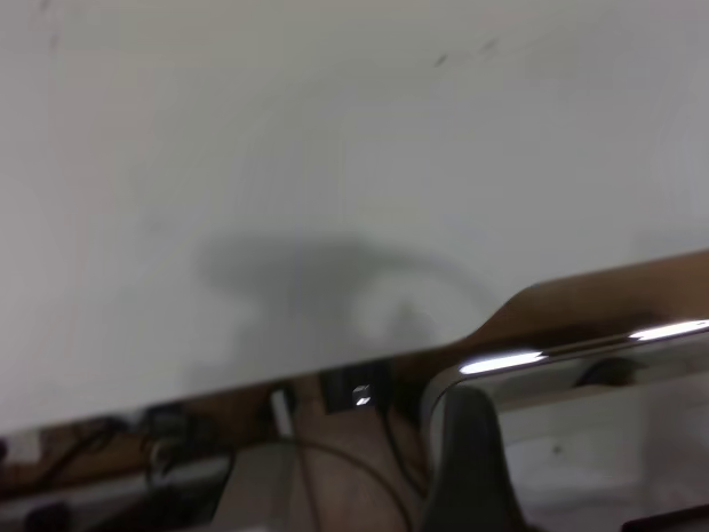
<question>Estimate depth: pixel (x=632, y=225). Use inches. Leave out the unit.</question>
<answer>15.8</answer>
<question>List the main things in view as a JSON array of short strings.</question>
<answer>["white tabletop", "brown table edge", "shiny metallic object", "dark cables"]</answer>
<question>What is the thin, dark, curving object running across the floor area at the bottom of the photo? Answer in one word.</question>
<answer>Cable</answer>
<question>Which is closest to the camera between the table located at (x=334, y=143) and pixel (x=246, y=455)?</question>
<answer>table located at (x=334, y=143)</answer>
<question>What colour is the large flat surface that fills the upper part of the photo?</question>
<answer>Greyish white</answer>
